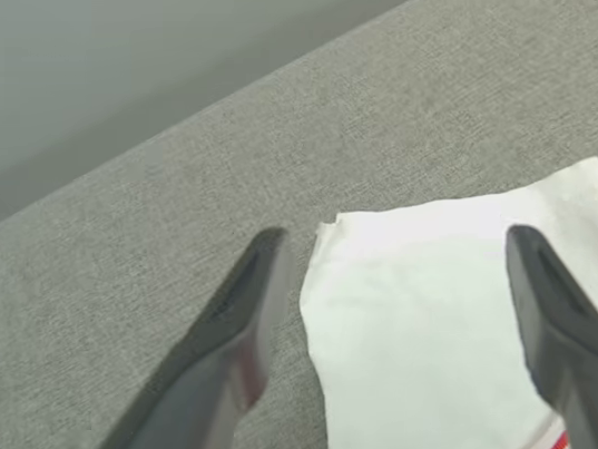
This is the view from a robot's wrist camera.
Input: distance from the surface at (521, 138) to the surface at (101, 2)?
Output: About 0.343 metres.
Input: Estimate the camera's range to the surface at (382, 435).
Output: About 0.185 metres.
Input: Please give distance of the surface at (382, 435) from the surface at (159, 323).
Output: About 0.098 metres.
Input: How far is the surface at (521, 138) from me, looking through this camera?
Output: About 0.224 metres.
